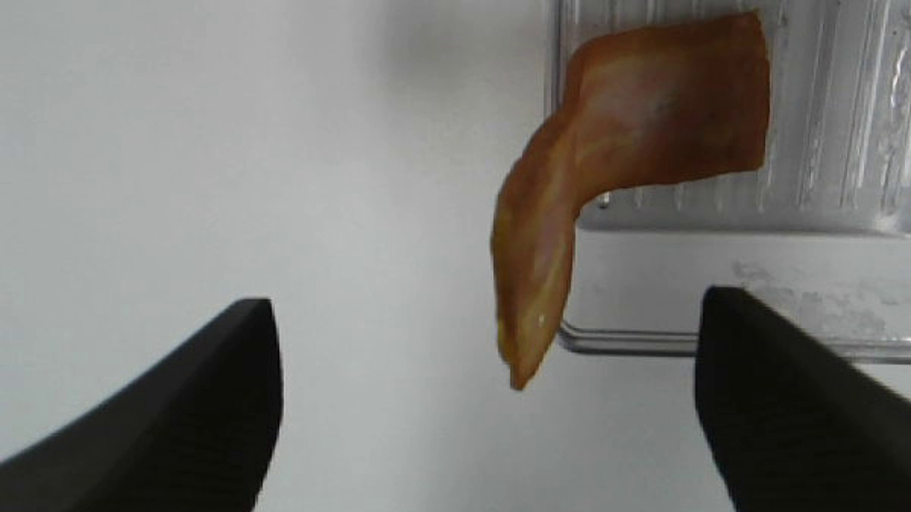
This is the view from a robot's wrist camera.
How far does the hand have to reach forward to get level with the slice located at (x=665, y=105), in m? 0.086
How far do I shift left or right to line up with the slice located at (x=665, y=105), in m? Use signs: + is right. 0.049
